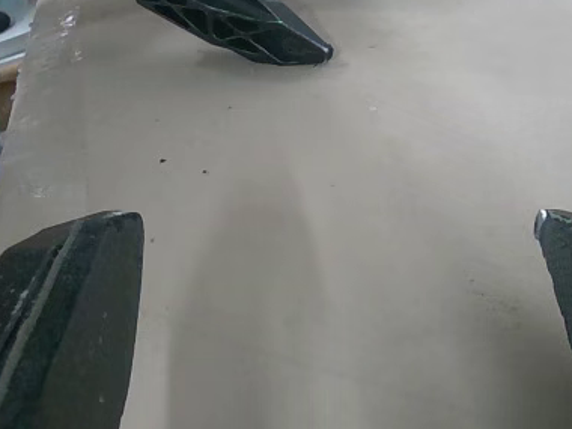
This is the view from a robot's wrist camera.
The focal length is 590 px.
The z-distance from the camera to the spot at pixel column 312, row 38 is 18 centimetres.
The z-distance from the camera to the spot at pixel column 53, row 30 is 27 centimetres.
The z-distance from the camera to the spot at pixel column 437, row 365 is 11 centimetres.
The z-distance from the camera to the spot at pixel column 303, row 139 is 17 centimetres.
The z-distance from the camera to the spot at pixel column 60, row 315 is 6 centimetres.
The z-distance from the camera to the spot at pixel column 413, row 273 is 12 centimetres.
